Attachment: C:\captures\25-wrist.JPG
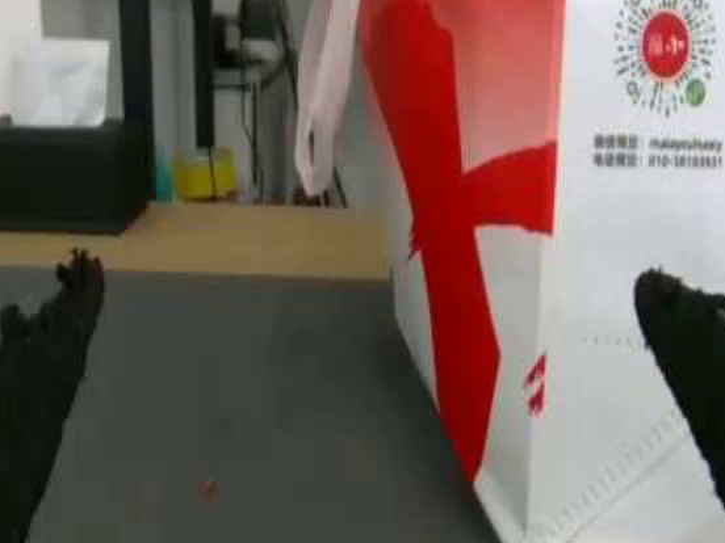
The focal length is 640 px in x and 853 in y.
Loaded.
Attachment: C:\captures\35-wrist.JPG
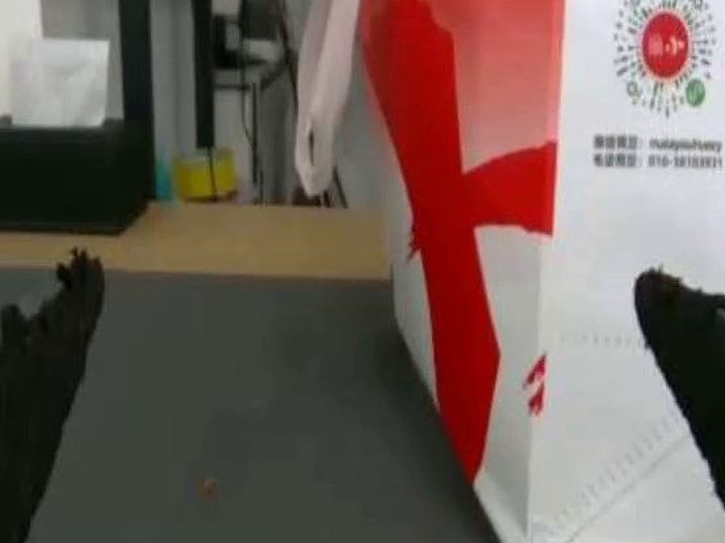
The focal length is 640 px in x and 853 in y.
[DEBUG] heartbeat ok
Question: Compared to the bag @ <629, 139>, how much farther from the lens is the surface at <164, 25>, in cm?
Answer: 96.2 cm.

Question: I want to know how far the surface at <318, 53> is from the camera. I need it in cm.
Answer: 37.7 cm.

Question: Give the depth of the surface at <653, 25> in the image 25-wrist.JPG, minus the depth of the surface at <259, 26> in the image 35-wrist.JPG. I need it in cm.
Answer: -222.0 cm.

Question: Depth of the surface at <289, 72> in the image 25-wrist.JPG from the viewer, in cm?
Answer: 276.8 cm.

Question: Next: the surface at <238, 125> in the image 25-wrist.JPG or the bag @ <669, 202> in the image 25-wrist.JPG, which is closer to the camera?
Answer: The bag @ <669, 202> in the image 25-wrist.JPG.

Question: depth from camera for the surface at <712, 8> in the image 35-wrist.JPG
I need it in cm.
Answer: 29.2 cm.

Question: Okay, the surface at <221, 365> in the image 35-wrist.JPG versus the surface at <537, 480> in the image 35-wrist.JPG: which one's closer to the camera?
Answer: The surface at <537, 480> in the image 35-wrist.JPG.

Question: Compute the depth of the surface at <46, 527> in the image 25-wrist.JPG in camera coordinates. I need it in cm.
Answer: 34.1 cm.

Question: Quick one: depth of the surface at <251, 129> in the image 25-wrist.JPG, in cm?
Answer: 204.4 cm.

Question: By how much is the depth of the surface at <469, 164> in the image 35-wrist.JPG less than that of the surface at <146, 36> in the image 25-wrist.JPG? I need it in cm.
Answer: 68.3 cm.

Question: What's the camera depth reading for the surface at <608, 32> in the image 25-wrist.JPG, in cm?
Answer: 28.8 cm.

